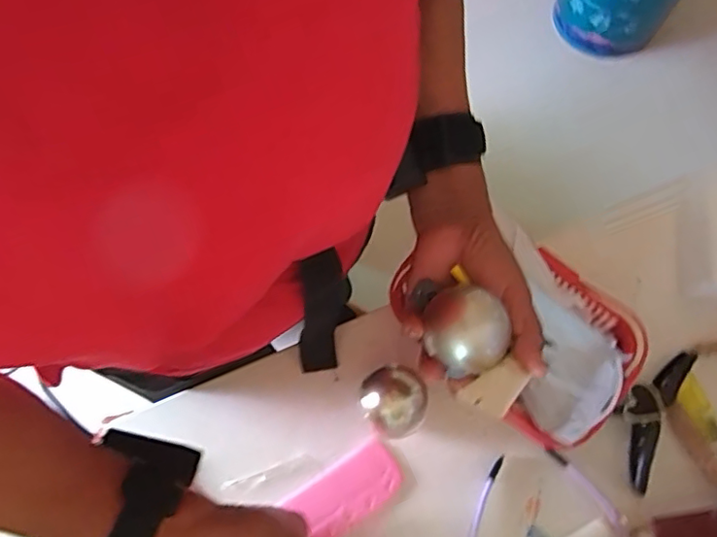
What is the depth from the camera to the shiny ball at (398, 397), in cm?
48.0
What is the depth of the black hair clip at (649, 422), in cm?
48.0
